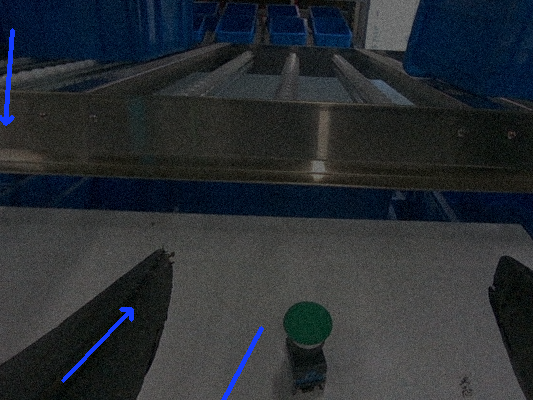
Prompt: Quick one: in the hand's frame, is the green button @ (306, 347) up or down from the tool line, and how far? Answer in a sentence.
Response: The green button @ (306, 347) is 17.6 cm down.

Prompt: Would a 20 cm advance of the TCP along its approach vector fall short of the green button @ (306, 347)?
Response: No.

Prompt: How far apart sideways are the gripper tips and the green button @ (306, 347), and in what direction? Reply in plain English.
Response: 0.2 cm to the left to line up with the green button @ (306, 347).

